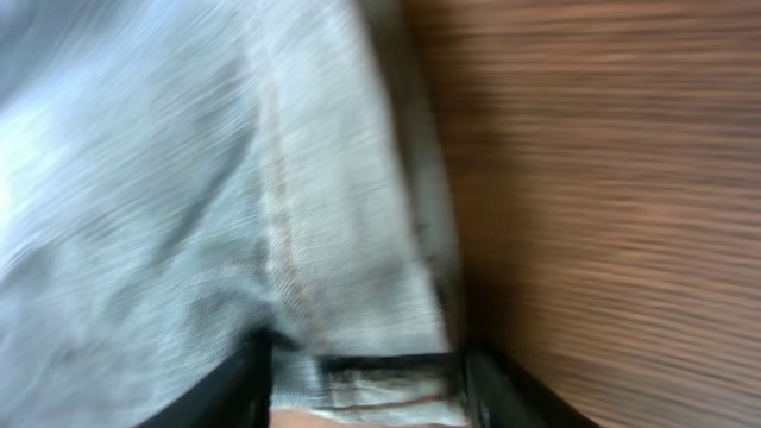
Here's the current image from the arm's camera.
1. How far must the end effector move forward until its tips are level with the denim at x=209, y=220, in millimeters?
36 millimeters
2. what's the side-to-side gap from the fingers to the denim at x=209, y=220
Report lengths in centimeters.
left by 5.2 centimeters
